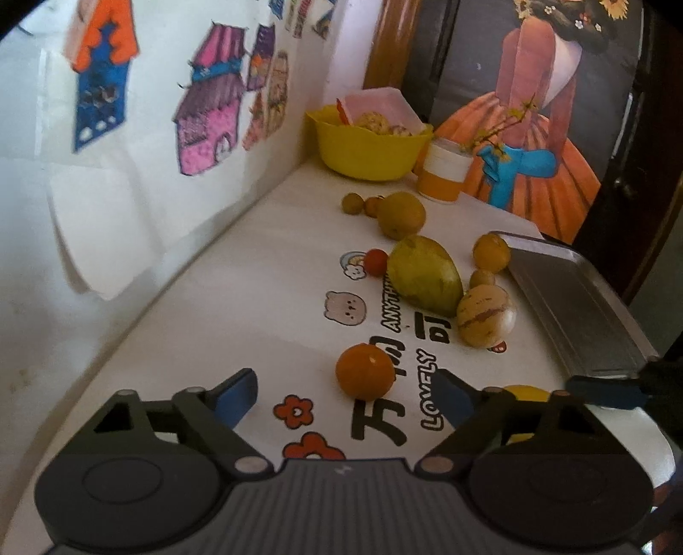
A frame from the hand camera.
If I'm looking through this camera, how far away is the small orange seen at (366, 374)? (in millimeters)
166
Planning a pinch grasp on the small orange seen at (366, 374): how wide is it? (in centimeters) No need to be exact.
3
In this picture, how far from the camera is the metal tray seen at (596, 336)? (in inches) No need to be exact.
11
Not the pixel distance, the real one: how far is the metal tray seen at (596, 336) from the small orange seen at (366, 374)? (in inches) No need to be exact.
12
